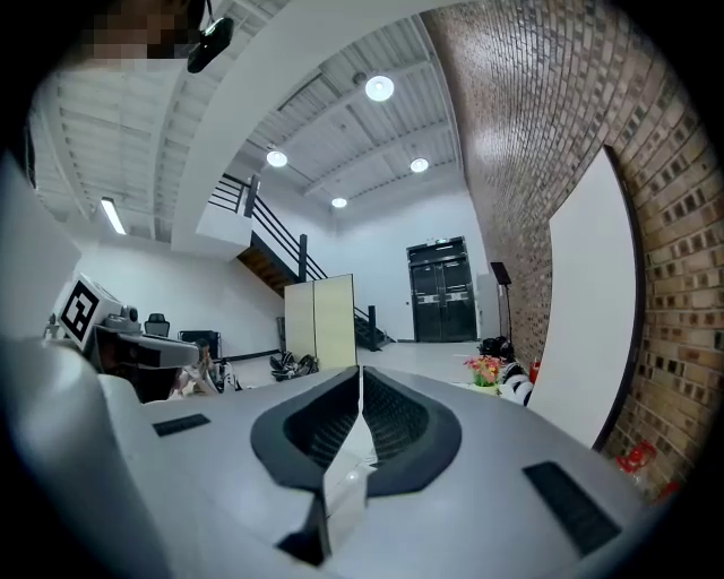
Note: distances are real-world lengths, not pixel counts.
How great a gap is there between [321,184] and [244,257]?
144.46 inches

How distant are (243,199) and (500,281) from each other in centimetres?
514.9

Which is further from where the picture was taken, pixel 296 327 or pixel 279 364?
pixel 296 327

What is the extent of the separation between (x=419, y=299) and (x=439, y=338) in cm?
143.1

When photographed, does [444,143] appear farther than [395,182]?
No

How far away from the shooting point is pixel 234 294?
3.745m

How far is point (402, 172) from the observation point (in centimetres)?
553.9

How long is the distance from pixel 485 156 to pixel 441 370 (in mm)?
3871

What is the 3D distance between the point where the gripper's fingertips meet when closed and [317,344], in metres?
3.331

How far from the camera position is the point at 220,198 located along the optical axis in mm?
2892

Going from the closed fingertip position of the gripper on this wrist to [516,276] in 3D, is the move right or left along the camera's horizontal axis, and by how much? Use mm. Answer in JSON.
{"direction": "right", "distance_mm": 2409}

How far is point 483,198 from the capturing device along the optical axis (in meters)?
3.230

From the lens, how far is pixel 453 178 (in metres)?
5.028

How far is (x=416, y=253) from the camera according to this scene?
18.508ft

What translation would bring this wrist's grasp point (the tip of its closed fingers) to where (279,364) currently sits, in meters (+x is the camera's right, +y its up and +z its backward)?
(-1.548, -1.431, -2.744)

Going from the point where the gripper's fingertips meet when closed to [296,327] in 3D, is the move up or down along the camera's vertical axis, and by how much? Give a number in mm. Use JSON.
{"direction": "down", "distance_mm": 830}

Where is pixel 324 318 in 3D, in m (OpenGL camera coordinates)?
(-0.725, -0.611, -3.099)

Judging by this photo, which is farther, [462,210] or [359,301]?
[359,301]

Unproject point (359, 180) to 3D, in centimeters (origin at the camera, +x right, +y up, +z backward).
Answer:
(-15.0, 396.9, -585.9)

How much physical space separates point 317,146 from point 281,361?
582.8cm

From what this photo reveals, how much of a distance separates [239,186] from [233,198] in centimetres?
43.9

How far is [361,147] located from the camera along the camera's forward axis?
443.5cm

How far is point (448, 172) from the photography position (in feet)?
16.576

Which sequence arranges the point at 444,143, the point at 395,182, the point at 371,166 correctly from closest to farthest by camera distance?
the point at 444,143, the point at 371,166, the point at 395,182

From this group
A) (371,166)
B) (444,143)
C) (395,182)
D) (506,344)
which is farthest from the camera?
(395,182)

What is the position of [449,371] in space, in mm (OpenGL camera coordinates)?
(1546, -1541, -2682)

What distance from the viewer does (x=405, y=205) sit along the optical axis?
5.857m
